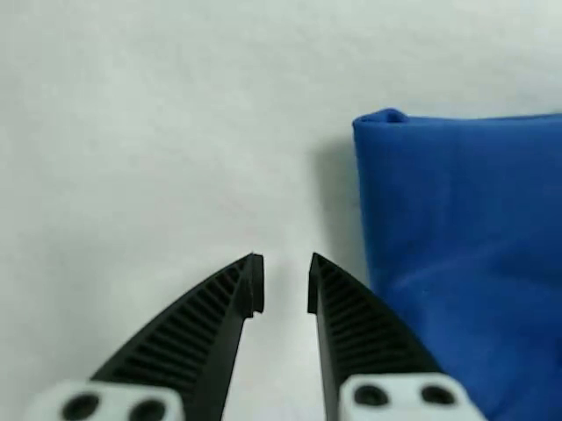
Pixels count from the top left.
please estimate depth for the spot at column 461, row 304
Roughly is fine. Approximately 0.14 metres.
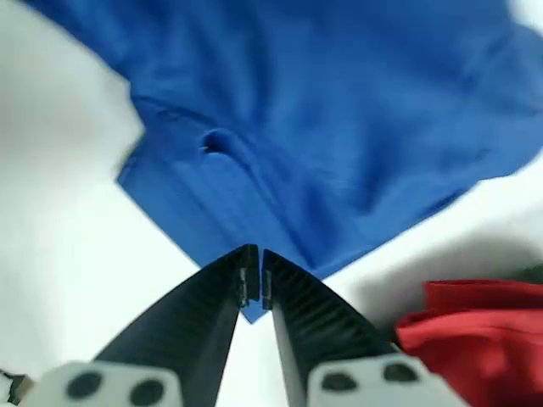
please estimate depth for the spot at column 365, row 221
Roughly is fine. Approximately 0.19 metres.
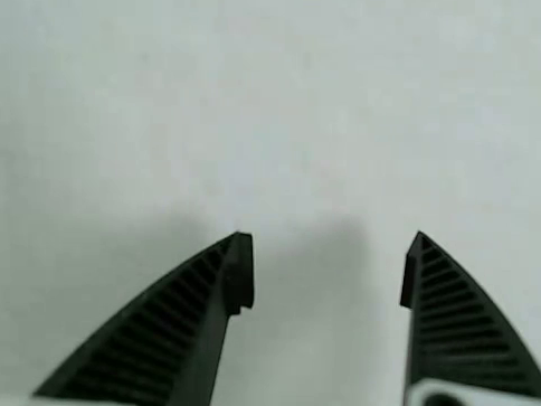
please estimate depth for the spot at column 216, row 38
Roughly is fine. Approximately 0.16 metres.
